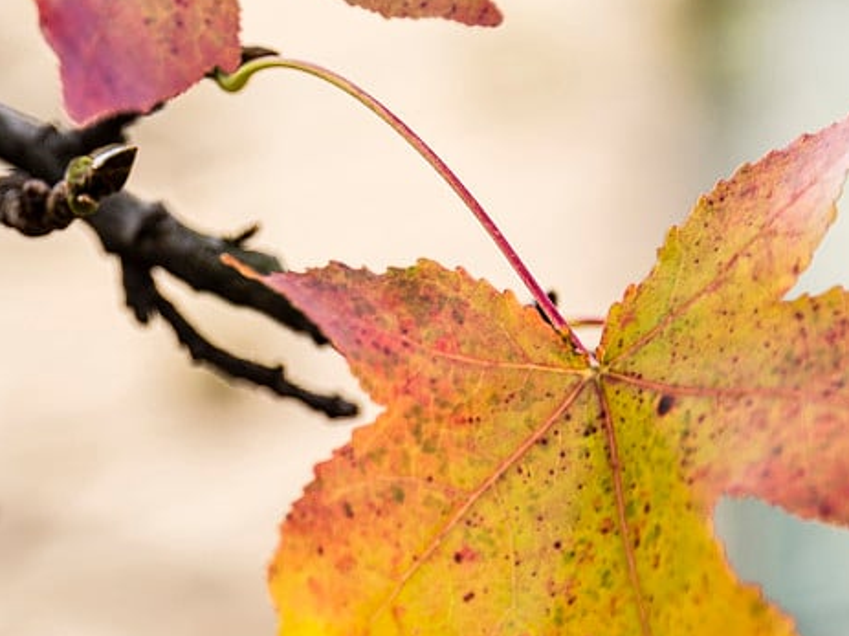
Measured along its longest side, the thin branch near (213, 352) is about 3.4 centimetres.
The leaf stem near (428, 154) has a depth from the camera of 31.2 centimetres.
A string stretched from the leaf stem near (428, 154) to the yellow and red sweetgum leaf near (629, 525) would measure 5.4 centimetres.
